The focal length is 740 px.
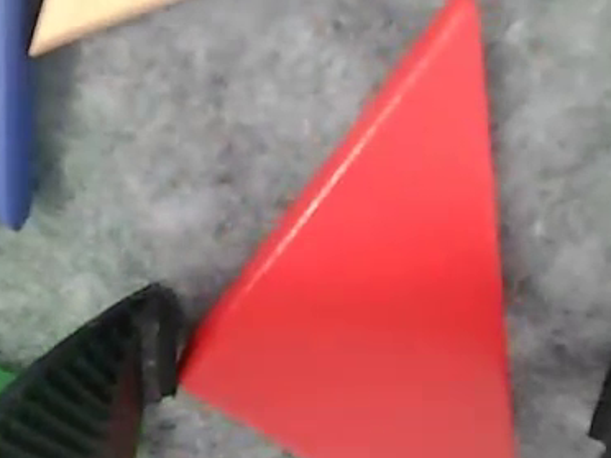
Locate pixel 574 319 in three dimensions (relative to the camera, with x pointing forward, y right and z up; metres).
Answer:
(0.124, 0.043, -0.014)

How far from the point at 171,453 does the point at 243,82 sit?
0.072 m

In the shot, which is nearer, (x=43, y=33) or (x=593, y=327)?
(x=43, y=33)

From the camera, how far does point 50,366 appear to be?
9.8 centimetres

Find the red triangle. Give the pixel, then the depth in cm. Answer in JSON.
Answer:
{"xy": [385, 229], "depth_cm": 10.9}

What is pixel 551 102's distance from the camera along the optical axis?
0.107 metres

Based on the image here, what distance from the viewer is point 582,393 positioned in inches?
5.15

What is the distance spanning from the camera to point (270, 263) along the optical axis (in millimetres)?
111

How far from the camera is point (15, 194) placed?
0.343 ft

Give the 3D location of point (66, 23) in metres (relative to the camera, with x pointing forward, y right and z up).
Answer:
(0.096, -0.032, 0.027)

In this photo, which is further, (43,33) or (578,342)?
(578,342)

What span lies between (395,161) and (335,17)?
22 mm

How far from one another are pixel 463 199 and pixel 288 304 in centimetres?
3.0

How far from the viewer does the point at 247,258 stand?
119 mm

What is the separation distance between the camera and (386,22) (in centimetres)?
10.1

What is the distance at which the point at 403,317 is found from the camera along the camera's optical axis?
0.116 meters

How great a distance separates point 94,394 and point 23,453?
0.015 m
